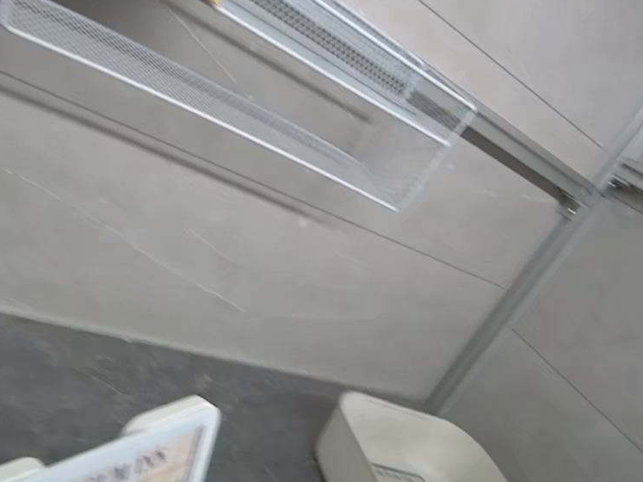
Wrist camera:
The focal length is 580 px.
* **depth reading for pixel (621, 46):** 33.6 inches
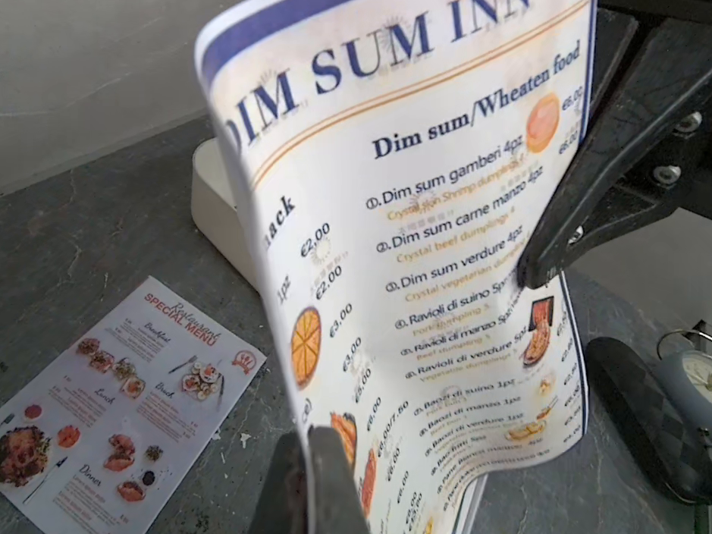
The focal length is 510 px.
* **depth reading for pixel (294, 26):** 3.2 inches
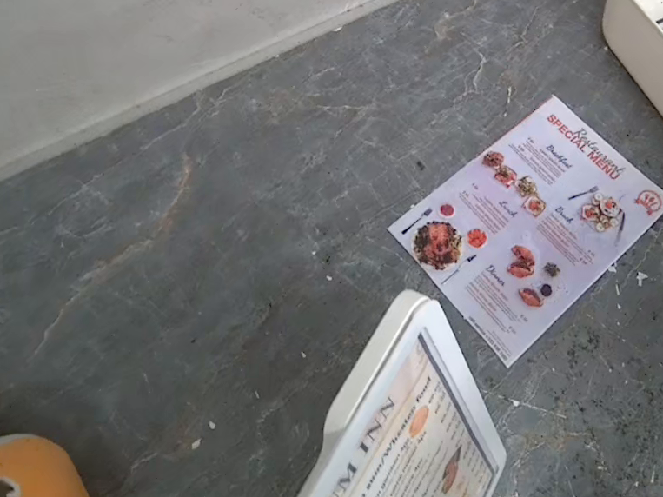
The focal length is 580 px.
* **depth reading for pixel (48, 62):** 20.2 inches
